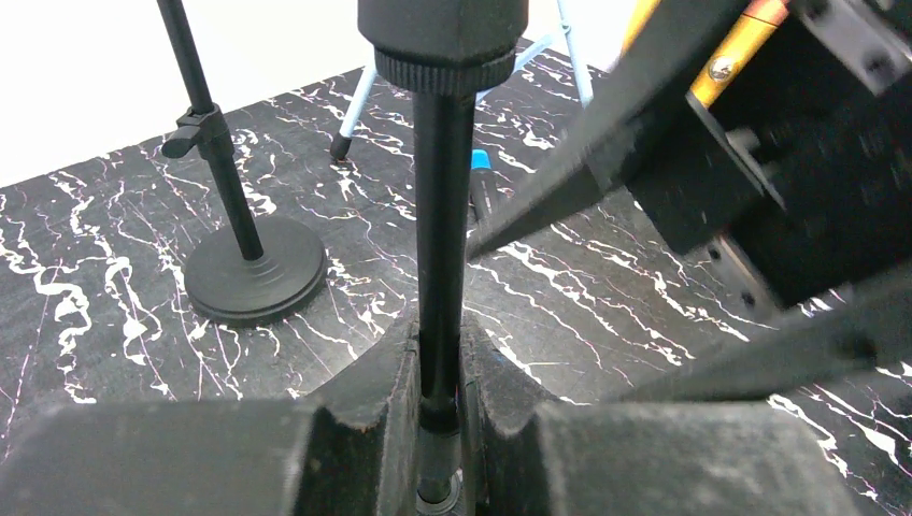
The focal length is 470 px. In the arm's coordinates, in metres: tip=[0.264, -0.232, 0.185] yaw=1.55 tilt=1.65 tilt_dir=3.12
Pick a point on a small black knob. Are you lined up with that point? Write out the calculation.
Small black knob: pixel (182, 140)
Where the gripper would land if it went straight down: (424, 498)
Error right in the picture ≈ -0.147 m
Error up in the picture ≈ 0.142 m
Picture right, in the arm's axes = (cos(yaw), sin(yaw)) = (cos(1.55), sin(1.55)) = (0.021, 1.000)
Picture up, in the arm's axes = (-sin(yaw), cos(yaw)) = (-1.000, 0.021)
Move = error right × picture right + error up × picture up = -0.147 × (0.021, 1.000) + 0.142 × (-1.000, 0.021) = (-0.145, -0.144) m
Target = tip + move = (0.264, -0.232) + (-0.145, -0.144) = (0.119, -0.376) m
Length of the move = √((-0.145)² + (-0.144)²) = 0.204 m
Lined up (within 0.02 m)? 0.204 ≥ 0.02, so no
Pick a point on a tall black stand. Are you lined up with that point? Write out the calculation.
Tall black stand: pixel (255, 274)
Where the gripper would land if it went straight down: (424, 498)
Error right in the picture ≈ -0.137 m
Error up in the picture ≈ 0.155 m
Picture right, in the arm's axes = (cos(yaw), sin(yaw)) = (cos(1.55), sin(1.55)) = (0.021, 1.000)
Picture up, in the arm's axes = (-sin(yaw), cos(yaw)) = (-1.000, 0.021)
Move = error right × picture right + error up × picture up = -0.137 × (0.021, 1.000) + 0.155 × (-1.000, 0.021) = (-0.158, -0.134) m
Target = tip + move = (0.264, -0.232) + (-0.158, -0.134) = (0.106, -0.366) m
Length of the move = √((-0.158)² + (-0.134)²) = 0.207 m
Lined up (within 0.02 m)? 0.207 ≥ 0.02, so no
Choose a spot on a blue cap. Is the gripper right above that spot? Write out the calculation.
Blue cap: pixel (483, 158)
Where the gripper would land if it went straight down: (424, 498)
Error right in the picture ≈ 0.051 m
Error up in the picture ≈ 0.332 m
Picture right, in the arm's axes = (cos(yaw), sin(yaw)) = (cos(1.55), sin(1.55)) = (0.021, 1.000)
Picture up, in the arm's axes = (-sin(yaw), cos(yaw)) = (-1.000, 0.021)
Move = error right × picture right + error up × picture up = 0.051 × (0.021, 1.000) + 0.332 × (-1.000, 0.021) = (-0.331, 0.058) m
Target = tip + move = (0.264, -0.232) + (-0.331, 0.058) = (-0.067, -0.174) m
Length of the move = √((-0.331)² + 0.058²) = 0.336 m
Lined up (within 0.02 m)? 0.336 ≥ 0.02, so no
